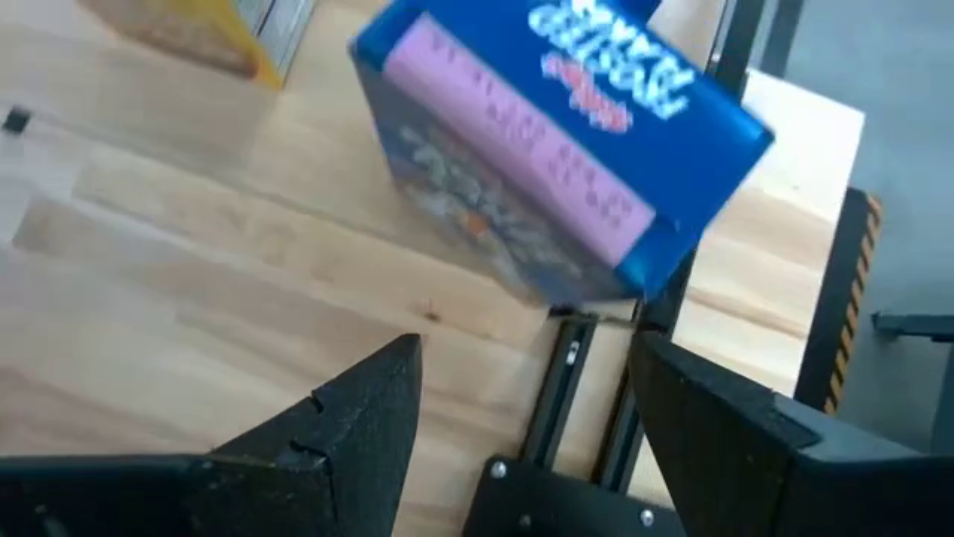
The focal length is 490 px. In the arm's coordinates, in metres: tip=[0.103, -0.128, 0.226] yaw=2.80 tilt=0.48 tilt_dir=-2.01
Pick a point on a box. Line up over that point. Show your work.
Box: at (236, 36)
Spot straight below the gripper: (484, 333)
Gap right in the picture ≈ -0.097 m
Gap up in the picture ≈ 0.106 m
Picture right, in the arm's axes = (cos(yaw), sin(yaw)) = (cos(2.80), sin(2.80)) = (-0.942, 0.335)
Picture up, in the arm's axes = (-sin(yaw), cos(yaw)) = (-0.335, -0.942)
Move = gap right × picture right + gap up × picture up = -0.097 × (-0.942, 0.335) + 0.106 × (-0.335, -0.942) = (0.056, -0.132) m
Target = tip + move = (0.103, -0.128) + (0.056, -0.132) = (0.159, -0.260) m
Distance to move = √(0.056² + (-0.132)²) = 0.143 m
Lined up already (within 0.02 m)? 0.143 ≥ 0.02, so no
